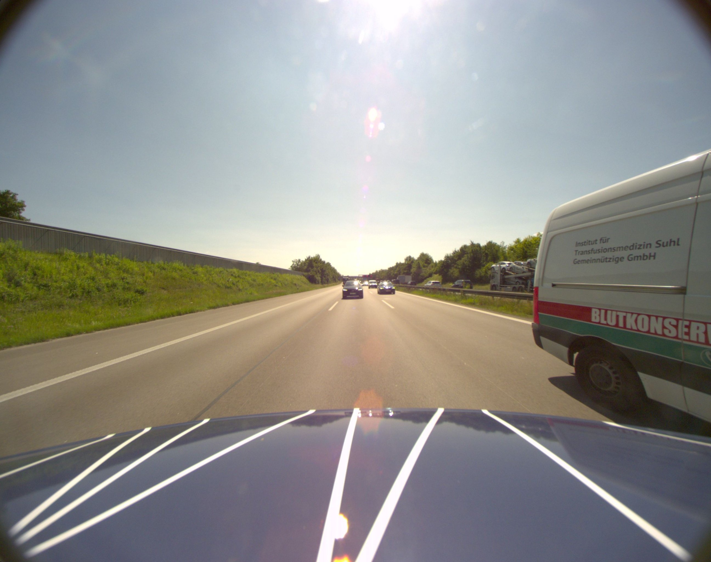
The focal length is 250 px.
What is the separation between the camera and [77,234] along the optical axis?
16.7m

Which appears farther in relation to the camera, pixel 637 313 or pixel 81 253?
pixel 81 253

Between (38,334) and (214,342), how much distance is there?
8.23m

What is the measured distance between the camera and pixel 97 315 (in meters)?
12.6

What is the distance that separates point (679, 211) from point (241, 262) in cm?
4408

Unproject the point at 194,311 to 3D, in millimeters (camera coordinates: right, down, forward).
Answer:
(-9852, 1660, 15132)

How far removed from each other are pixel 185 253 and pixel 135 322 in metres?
18.9

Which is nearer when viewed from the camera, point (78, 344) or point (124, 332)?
point (78, 344)

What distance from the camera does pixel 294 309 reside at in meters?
15.5

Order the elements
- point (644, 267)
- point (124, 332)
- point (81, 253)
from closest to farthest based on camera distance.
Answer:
point (644, 267), point (124, 332), point (81, 253)

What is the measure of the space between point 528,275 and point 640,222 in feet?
5.54

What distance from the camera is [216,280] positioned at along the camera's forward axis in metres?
28.4

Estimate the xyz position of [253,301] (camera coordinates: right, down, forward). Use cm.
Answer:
(-984, 168, 2374)

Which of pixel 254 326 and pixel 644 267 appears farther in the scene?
pixel 254 326

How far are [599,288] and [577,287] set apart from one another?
288 mm

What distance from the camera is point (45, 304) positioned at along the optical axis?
11447 mm

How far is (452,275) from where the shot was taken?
77.3 m

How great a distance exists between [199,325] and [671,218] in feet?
42.8

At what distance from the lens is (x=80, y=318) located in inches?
460

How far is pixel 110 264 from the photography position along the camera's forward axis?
58.4 ft

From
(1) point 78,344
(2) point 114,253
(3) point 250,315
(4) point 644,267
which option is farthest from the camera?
(2) point 114,253

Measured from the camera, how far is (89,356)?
6.40 meters

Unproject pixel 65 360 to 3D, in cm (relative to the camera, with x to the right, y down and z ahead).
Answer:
(-706, 187, 605)
